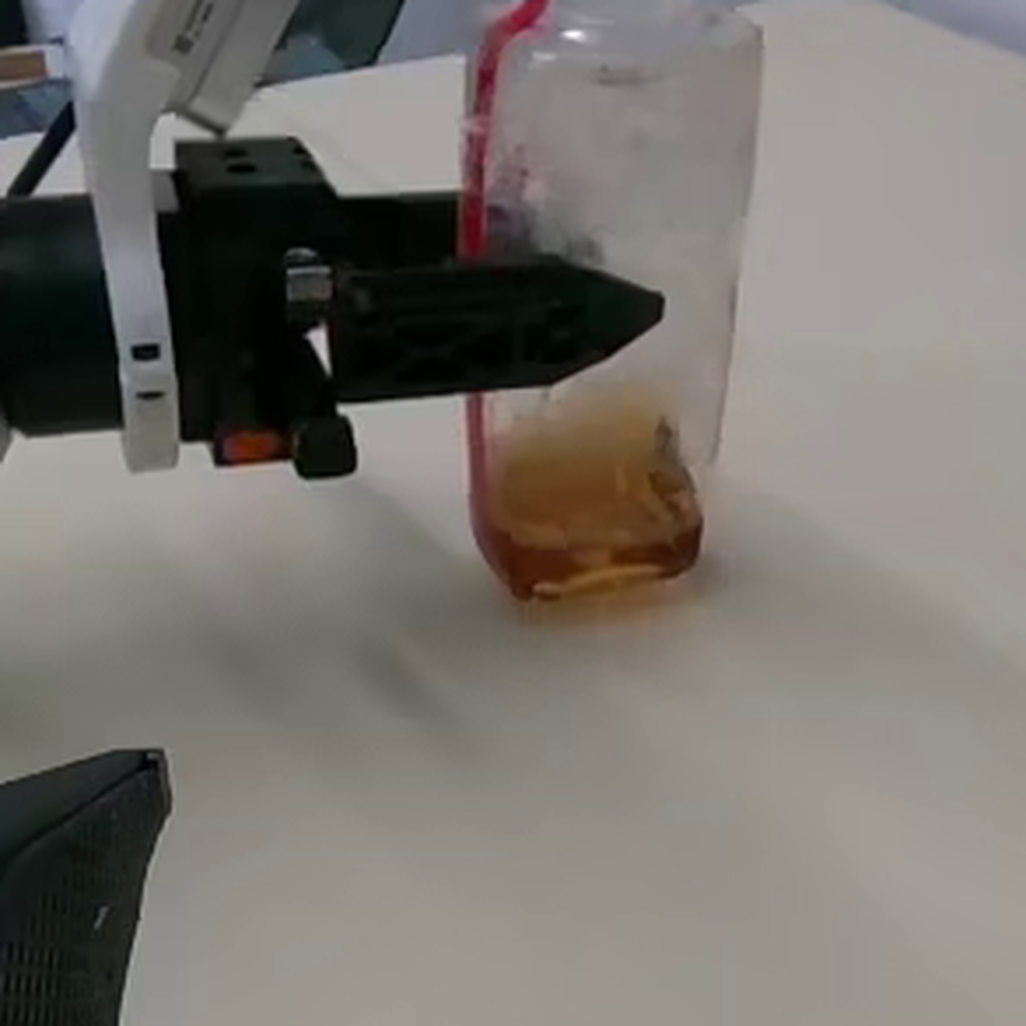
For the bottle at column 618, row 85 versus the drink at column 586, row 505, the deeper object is the drink.
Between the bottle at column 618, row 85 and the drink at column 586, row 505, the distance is 10cm.
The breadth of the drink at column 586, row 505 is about 5cm.
